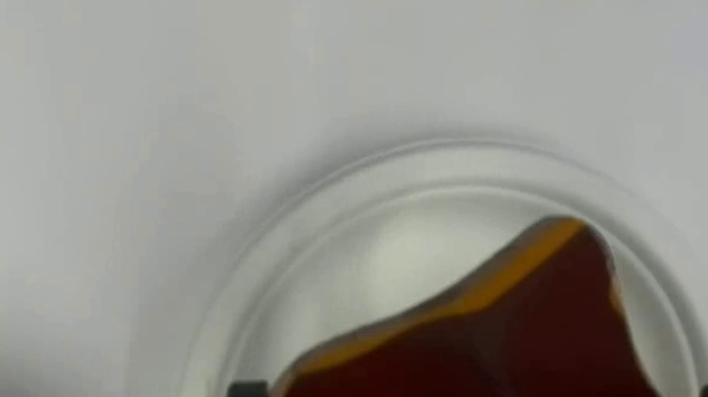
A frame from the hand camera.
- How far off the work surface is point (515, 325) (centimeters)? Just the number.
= 8
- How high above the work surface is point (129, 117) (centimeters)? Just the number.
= 0
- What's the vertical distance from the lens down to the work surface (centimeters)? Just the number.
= 23
